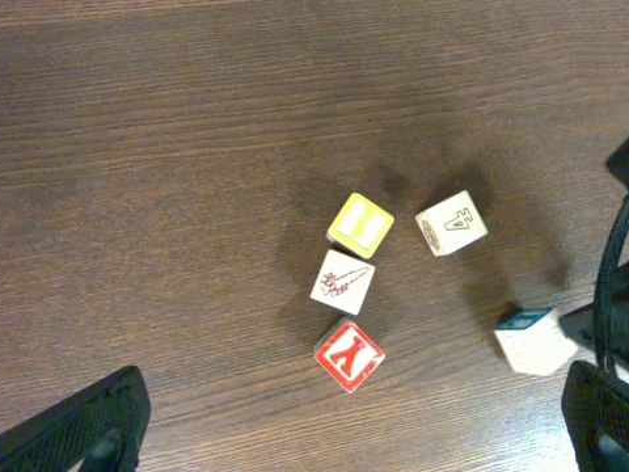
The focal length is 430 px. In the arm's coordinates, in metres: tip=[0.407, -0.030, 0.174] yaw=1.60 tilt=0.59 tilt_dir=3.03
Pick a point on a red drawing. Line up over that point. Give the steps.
Red drawing: at (342, 281)
Going straight down, the gripper lands at: (332, 326)
Gap right in the image ≈ 0.005 m
Gap up in the image ≈ 0.027 m
Image right, in the arm's axes = (cos(yaw), sin(yaw)) = (cos(1.60), sin(1.60)) = (-0.029, 1.000)
Image up, in the arm's axes = (-sin(yaw), cos(yaw)) = (-1.000, -0.029)
Move = gap right × image right + gap up × image up = 0.005 × (-0.029, 1.000) + 0.027 × (-1.000, -0.029) = (-0.027, 0.004) m
Goal = tip + move = (0.407, -0.030) + (-0.027, 0.004) = (0.380, -0.026) m
Length of the move = √((-0.027)² + 0.004²) = 0.027 m
Lined up before the move (within 0.02 m)? 0.027 ≥ 0.02, so no
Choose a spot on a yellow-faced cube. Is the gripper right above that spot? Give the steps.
Yellow-faced cube: at (361, 223)
Going straight down, the gripper lands at: (332, 326)
Gap right in the image ≈ 0.016 m
Gap up in the image ≈ 0.061 m
Image right, in the arm's axes = (cos(yaw), sin(yaw)) = (cos(1.60), sin(1.60)) = (-0.029, 1.000)
Image up, in the arm's axes = (-sin(yaw), cos(yaw)) = (-1.000, -0.029)
Move = gap right × image right + gap up × image up = 0.016 × (-0.029, 1.000) + 0.061 × (-1.000, -0.029) = (-0.061, 0.014) m
Goal = tip + move = (0.407, -0.030) + (-0.061, 0.014) = (0.346, -0.016) m
Length of the move = √((-0.061)² + 0.014²) = 0.063 m
Lined up (within 0.02 m)? 0.063 ≥ 0.02, so no
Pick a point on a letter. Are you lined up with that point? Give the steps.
Letter: at (450, 223)
Going straight down, the gripper lands at: (332, 326)
Gap right in the image ≈ 0.070 m
Gap up in the image ≈ 0.063 m
Image right, in the arm's axes = (cos(yaw), sin(yaw)) = (cos(1.60), sin(1.60)) = (-0.029, 1.000)
Image up, in the arm's axes = (-sin(yaw), cos(yaw)) = (-1.000, -0.029)
Move = gap right × image right + gap up × image up = 0.070 × (-0.029, 1.000) + 0.063 × (-1.000, -0.029) = (-0.065, 0.068) m
Goal = tip + move = (0.407, -0.030) + (-0.065, 0.068) = (0.342, 0.038) m
Length of the move = √((-0.065)² + 0.068²) = 0.094 m
Lined up (within 0.02 m)? 0.094 ≥ 0.02, so no
